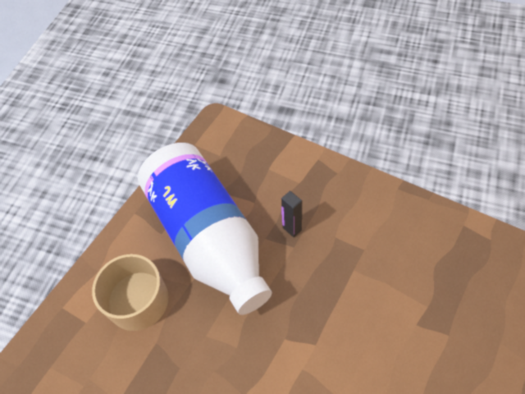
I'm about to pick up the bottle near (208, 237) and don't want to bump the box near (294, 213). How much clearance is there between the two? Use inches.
1.2 in
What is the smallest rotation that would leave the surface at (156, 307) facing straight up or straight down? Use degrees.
89°
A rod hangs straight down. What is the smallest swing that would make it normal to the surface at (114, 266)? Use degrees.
88°
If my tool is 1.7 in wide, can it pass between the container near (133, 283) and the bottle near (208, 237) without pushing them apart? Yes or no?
no
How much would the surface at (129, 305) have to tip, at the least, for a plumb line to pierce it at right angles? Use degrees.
0°
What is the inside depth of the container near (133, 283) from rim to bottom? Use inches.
1.2 in
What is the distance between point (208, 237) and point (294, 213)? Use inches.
2.9 in
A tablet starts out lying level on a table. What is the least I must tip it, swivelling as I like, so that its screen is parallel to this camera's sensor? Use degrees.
32°
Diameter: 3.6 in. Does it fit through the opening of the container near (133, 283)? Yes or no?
no
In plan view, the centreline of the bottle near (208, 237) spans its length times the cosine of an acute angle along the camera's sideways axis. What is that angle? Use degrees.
58°
